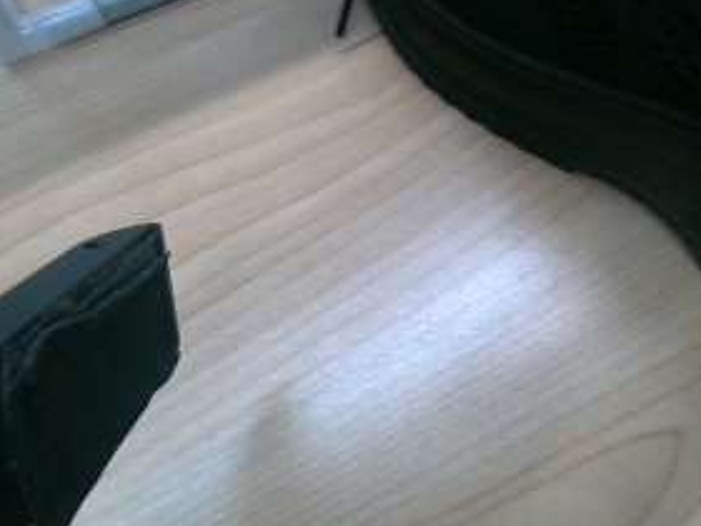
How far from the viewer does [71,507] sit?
0.07 metres

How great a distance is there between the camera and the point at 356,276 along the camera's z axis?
13.9cm

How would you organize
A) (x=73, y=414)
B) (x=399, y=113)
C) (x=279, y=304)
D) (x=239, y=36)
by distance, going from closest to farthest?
(x=73, y=414) < (x=279, y=304) < (x=399, y=113) < (x=239, y=36)

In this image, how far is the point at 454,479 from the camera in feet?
0.38

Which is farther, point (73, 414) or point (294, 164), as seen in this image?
point (294, 164)

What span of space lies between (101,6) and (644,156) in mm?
179

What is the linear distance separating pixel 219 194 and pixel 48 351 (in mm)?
95

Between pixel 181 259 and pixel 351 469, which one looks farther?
pixel 181 259

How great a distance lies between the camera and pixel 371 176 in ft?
0.50

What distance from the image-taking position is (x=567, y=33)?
4.71 inches

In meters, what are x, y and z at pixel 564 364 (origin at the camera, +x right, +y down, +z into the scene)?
(0.050, 0.024, 0.122)

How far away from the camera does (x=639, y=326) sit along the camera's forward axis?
0.12 m

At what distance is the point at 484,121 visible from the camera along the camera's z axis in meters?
0.15

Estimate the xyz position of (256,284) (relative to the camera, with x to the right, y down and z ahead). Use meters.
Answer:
(-0.023, 0.005, 0.142)

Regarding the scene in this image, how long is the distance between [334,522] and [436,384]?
0.04m

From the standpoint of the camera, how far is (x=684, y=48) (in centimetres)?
10.0

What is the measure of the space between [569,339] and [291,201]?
81 millimetres

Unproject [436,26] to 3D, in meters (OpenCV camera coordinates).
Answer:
(0.024, -0.067, 0.149)

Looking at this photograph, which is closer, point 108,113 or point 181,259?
point 181,259

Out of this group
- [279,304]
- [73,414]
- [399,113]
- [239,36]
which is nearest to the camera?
[73,414]

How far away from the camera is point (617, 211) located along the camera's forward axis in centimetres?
13.9

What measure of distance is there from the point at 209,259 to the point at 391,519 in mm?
78
